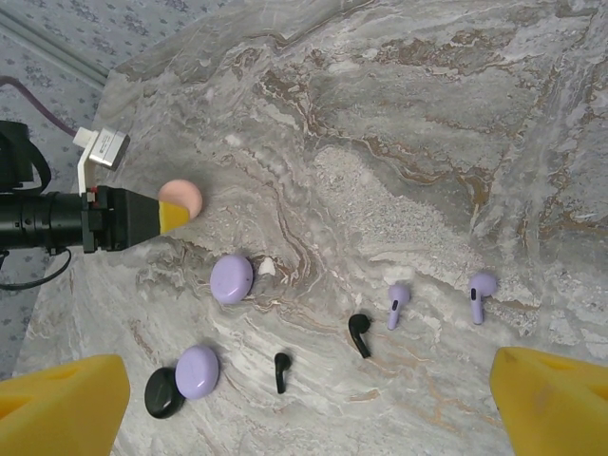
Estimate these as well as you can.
If a cover slid in from the right edge of the image, would the black earbud at (x=359, y=323) be hidden before or after the lavender earbud at (x=484, y=284)? After.
Splitting the photo down the middle, which half would be wrong to throw away if the lavender earbud at (x=484, y=284) is needed, left or right? Right.
